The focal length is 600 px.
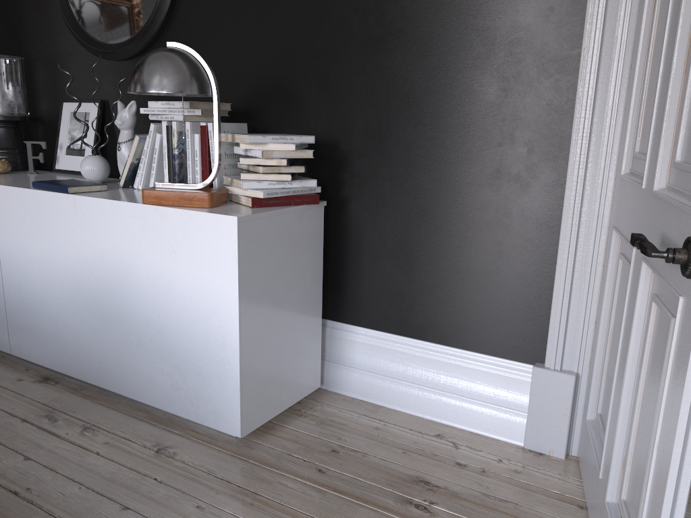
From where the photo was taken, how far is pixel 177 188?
7.56 ft

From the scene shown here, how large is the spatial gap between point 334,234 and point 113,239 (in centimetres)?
91

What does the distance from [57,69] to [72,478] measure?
237 cm

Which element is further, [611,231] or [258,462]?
[258,462]

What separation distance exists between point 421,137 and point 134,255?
3.99ft

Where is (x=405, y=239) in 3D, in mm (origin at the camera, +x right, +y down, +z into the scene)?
(249, -128, 2463)

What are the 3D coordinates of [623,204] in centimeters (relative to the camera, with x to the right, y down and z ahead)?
(85, -20, 183)

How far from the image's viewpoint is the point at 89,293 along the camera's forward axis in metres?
2.55

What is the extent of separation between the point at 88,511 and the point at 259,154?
1.34m

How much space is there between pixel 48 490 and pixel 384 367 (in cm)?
135

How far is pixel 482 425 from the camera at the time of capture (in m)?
2.40

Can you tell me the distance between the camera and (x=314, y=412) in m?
2.56

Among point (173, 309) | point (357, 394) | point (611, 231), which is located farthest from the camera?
point (357, 394)

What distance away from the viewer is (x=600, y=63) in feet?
6.44

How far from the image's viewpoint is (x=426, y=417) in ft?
8.30

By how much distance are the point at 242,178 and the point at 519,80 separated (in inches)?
42.6

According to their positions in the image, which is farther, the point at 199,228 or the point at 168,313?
the point at 168,313

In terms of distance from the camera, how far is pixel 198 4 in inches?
109

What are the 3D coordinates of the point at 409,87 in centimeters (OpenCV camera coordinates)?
(25, -71, 233)

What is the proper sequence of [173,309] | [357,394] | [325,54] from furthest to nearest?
[357,394]
[325,54]
[173,309]

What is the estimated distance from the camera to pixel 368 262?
2.57 m

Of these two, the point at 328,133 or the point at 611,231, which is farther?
the point at 328,133

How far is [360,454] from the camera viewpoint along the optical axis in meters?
2.24
